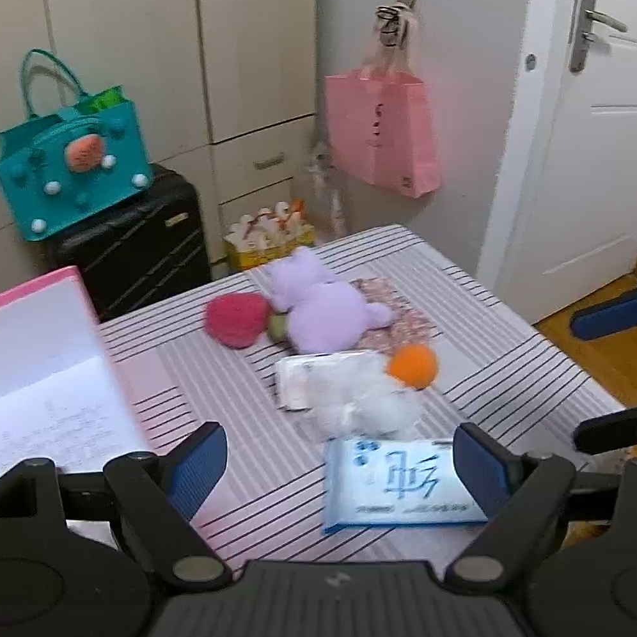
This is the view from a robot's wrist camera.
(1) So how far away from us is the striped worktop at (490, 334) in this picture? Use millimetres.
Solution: 479 millimetres, roughly.
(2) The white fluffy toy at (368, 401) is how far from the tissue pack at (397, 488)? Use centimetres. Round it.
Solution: Approximately 7 centimetres.
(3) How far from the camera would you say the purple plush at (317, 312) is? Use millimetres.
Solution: Roughly 413 millimetres from the viewpoint.
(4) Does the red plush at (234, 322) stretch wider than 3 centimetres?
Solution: Yep.
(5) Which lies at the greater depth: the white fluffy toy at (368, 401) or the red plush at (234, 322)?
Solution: The red plush is the more distant one.
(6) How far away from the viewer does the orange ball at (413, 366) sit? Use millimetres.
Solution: Close to 398 millimetres.
